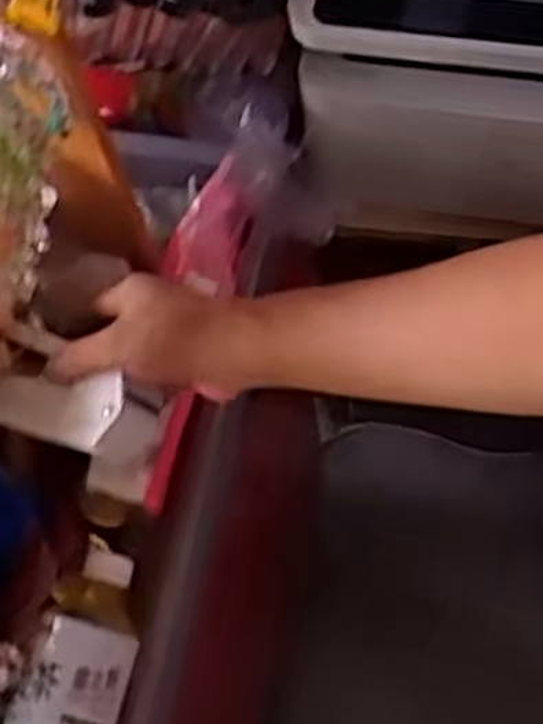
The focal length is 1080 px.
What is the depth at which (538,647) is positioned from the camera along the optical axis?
141.0 centimetres

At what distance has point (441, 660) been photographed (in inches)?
54.74

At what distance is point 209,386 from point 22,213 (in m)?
0.138

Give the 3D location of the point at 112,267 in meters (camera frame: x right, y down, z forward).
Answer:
(-0.106, -0.064, 0.717)

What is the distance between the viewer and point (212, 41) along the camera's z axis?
841 mm

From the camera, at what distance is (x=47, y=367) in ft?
2.123

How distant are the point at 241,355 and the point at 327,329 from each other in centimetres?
5.0

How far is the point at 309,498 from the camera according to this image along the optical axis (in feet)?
4.484

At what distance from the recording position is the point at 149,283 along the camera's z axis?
2.005 ft

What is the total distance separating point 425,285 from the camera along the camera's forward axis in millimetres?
539

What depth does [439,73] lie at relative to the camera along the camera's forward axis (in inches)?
33.65

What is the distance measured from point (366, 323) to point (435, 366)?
40mm

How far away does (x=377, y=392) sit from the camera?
57.1cm

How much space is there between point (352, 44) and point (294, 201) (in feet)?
0.608

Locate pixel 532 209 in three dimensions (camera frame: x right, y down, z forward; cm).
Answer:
(23.4, -13.7, 95.9)

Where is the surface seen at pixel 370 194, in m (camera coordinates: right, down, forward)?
(0.089, -0.150, 0.958)
